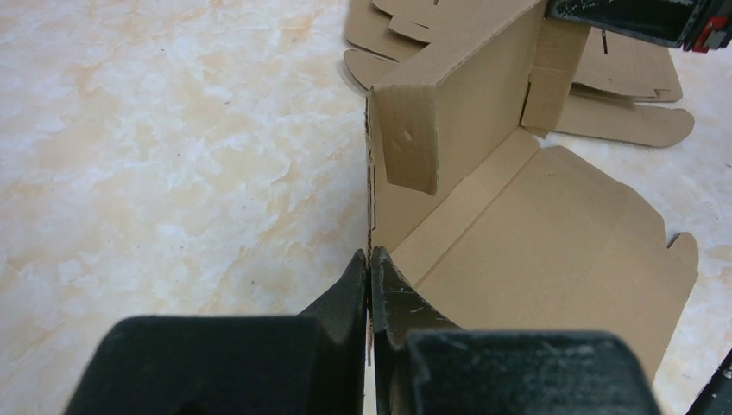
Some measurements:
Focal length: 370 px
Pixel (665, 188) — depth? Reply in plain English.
It's roughly 33.8 centimeters from the lens.
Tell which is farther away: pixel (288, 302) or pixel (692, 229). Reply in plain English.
It's pixel (692, 229).
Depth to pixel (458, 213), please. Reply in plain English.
I'd estimate 28.5 centimeters.
